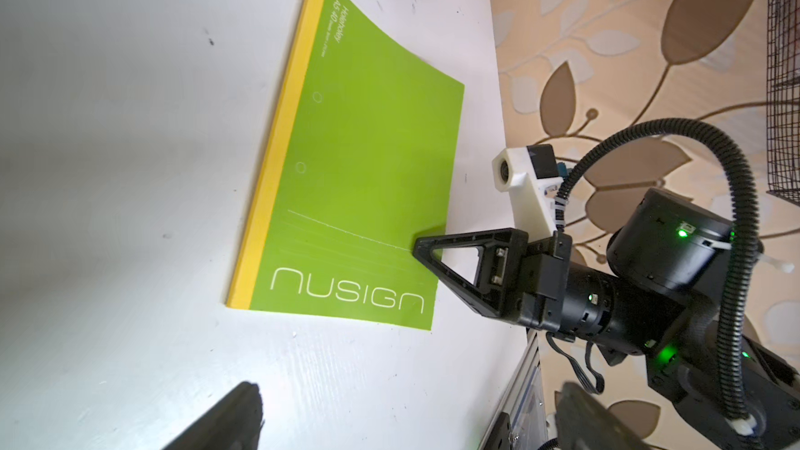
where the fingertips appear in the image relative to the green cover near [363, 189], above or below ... below
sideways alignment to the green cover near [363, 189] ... left: 0.04 m
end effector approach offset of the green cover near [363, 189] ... 0.16 m
